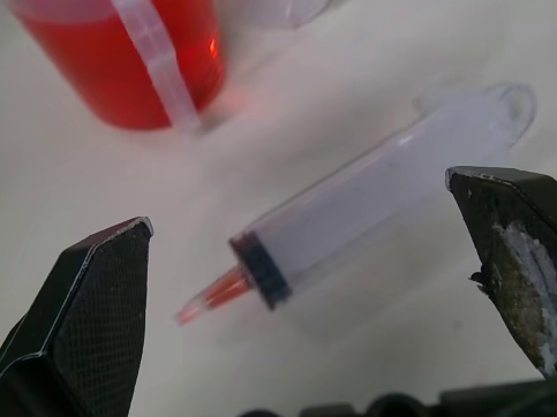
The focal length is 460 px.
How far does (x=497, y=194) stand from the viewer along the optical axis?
0.084m

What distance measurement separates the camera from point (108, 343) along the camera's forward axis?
7.3 centimetres

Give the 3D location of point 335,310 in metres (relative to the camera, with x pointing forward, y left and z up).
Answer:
(0.182, -0.022, -0.040)

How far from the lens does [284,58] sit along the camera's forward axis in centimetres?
24.6

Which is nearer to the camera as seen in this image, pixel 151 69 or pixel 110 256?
pixel 110 256

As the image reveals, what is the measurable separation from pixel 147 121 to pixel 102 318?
0.169 m

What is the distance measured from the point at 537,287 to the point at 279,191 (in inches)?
5.52

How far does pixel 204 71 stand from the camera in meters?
0.216

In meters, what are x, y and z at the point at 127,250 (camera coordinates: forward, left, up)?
(0.088, 0.029, -0.008)

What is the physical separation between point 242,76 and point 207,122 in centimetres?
3.5

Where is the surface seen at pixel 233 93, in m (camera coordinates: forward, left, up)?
(0.235, 0.023, 0.060)

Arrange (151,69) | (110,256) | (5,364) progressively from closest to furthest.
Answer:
1. (5,364)
2. (110,256)
3. (151,69)

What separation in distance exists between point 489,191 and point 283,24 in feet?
0.650

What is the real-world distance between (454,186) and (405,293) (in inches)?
3.46

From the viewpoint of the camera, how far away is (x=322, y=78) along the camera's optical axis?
240 millimetres

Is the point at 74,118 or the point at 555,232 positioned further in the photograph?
the point at 74,118

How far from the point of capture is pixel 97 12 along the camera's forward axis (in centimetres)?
15.6

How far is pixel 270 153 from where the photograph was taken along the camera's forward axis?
219 millimetres

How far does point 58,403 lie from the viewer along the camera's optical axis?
6.0 cm

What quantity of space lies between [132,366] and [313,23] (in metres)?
0.224

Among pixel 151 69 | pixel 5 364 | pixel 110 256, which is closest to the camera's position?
pixel 5 364

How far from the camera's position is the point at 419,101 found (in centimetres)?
22.8

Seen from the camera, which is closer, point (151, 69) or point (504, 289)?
point (504, 289)
